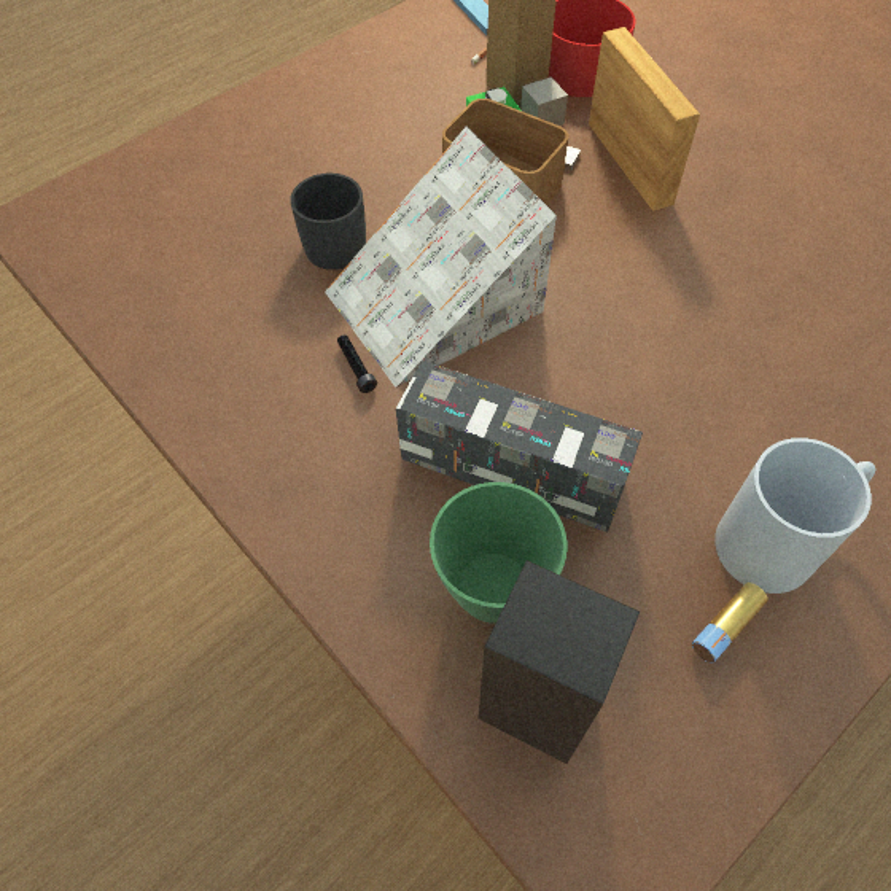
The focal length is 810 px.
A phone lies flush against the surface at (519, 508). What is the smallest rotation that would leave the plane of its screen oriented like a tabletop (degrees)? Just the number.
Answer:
79
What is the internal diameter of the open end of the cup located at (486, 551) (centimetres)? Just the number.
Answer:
9
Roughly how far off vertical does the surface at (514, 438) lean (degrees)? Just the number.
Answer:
89
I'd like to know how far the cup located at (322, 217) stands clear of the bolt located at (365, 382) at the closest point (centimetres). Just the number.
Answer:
10
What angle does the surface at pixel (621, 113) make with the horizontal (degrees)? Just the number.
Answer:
90
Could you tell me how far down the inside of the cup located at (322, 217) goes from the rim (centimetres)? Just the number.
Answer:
6
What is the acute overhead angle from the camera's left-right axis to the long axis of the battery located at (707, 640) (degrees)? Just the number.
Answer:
44
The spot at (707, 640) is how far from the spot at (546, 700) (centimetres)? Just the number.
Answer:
19
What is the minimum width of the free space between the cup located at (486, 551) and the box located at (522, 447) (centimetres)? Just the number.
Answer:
3
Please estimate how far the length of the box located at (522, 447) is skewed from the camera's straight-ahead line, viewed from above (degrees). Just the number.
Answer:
66
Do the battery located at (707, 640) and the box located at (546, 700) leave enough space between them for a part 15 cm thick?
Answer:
No.
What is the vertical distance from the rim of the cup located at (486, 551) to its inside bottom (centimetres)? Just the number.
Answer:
8
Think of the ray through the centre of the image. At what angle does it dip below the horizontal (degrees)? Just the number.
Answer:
58
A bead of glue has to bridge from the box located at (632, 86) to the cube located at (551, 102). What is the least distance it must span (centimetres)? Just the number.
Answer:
3
